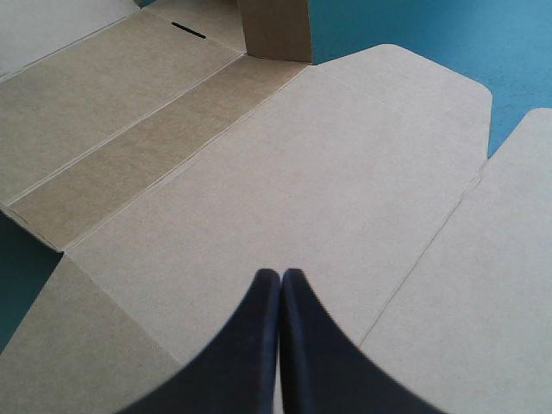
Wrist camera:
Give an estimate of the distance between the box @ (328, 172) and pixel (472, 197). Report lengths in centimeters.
about 11.1 cm
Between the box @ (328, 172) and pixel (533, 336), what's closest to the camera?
pixel (533, 336)
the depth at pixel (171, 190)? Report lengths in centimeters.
about 33.9 cm
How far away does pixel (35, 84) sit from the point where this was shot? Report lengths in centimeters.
about 45.0 cm
